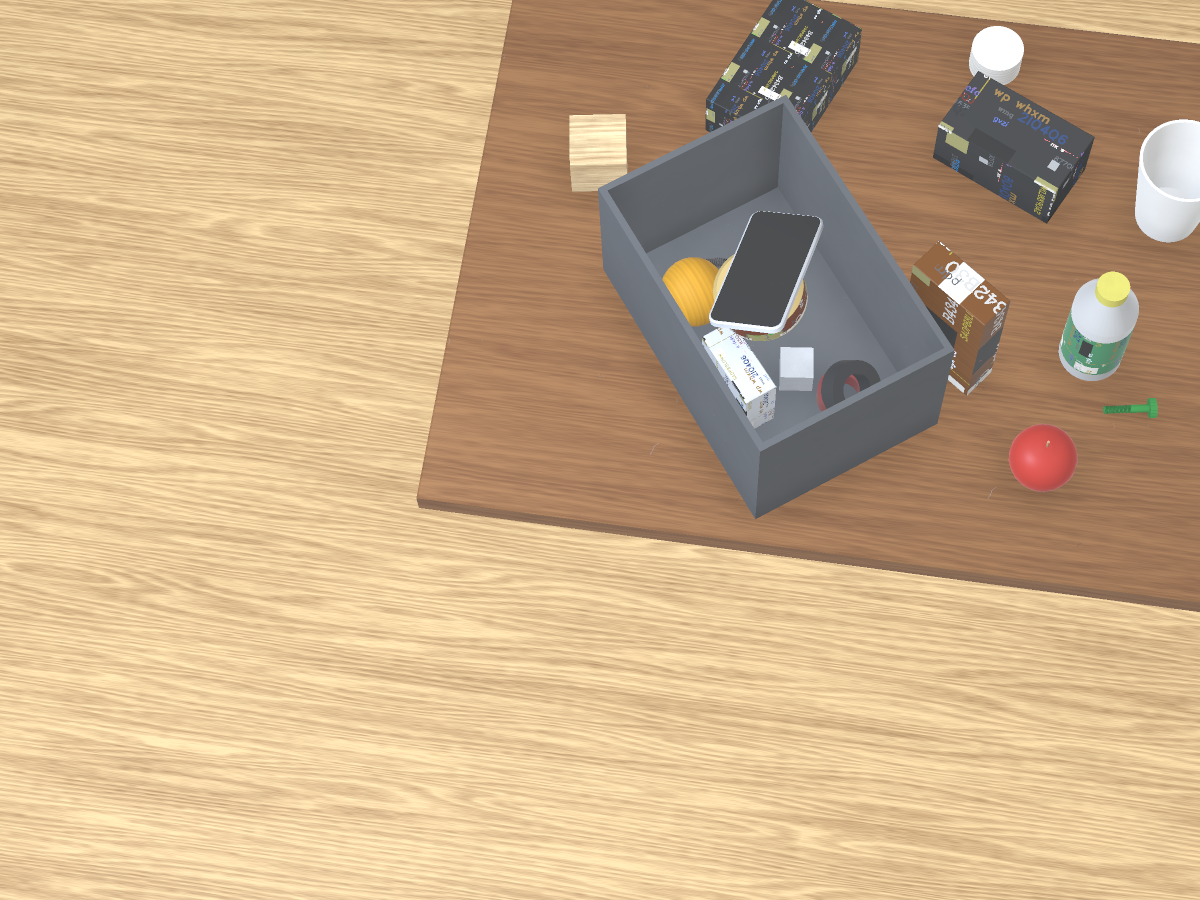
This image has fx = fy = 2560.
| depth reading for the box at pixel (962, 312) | 2.32 m. |
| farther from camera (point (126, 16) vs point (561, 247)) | Point (126, 16). |
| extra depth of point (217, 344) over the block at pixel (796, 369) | 1.11 m. |
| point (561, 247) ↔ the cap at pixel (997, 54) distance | 0.48 m. |
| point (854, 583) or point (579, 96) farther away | Point (854, 583). |
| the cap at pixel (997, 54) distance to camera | 2.56 m. |
